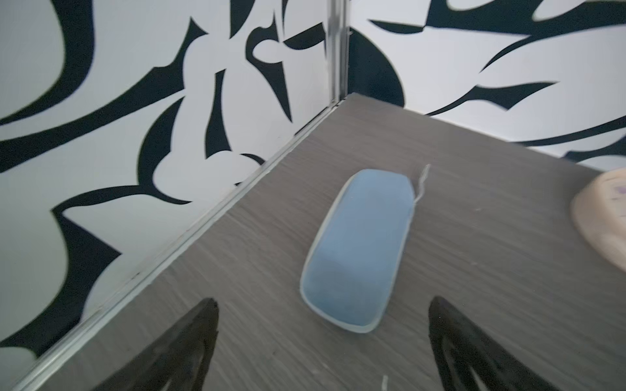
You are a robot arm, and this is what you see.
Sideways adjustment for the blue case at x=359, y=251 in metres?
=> 0.043 meters right
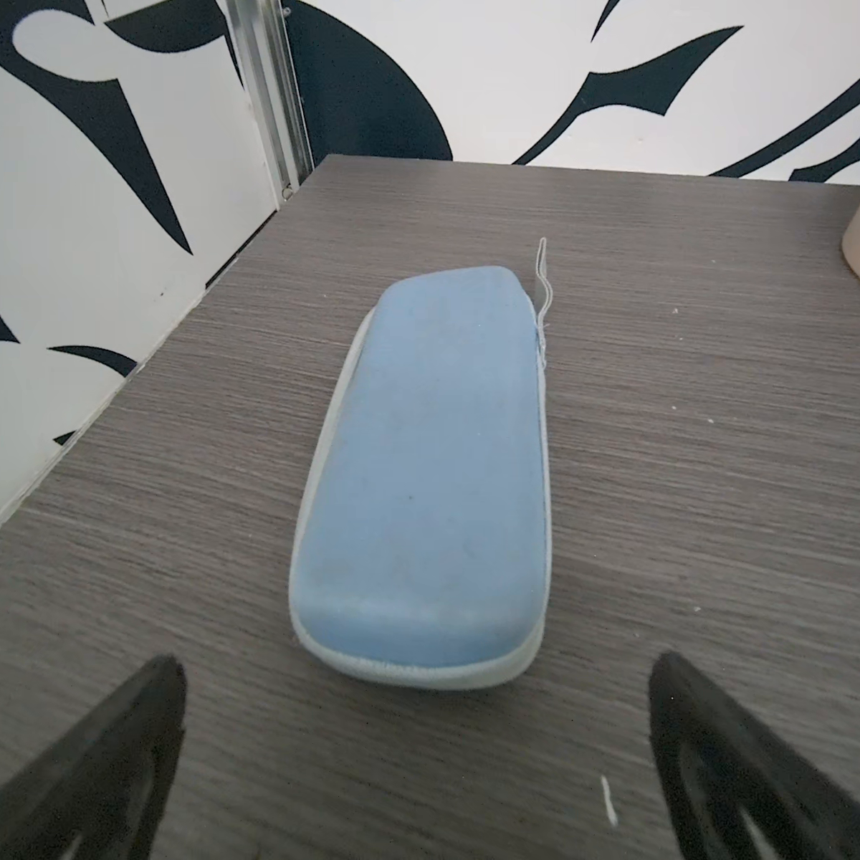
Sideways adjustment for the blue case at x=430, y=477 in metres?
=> 0.011 meters right
